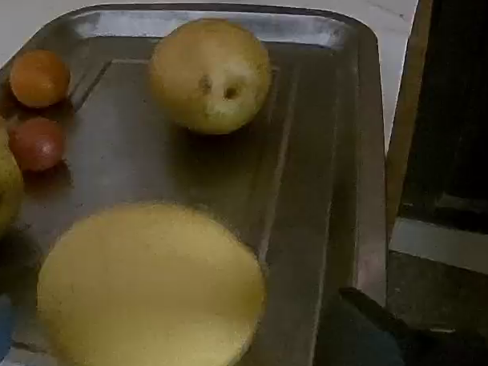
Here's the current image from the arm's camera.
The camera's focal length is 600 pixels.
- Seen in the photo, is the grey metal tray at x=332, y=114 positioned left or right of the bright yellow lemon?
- Right
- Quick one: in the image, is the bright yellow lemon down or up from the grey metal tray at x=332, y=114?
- Down
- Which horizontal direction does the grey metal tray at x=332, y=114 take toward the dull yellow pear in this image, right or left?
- Left
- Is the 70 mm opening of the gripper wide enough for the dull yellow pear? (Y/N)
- Y
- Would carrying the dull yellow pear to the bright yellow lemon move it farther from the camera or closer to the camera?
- Closer
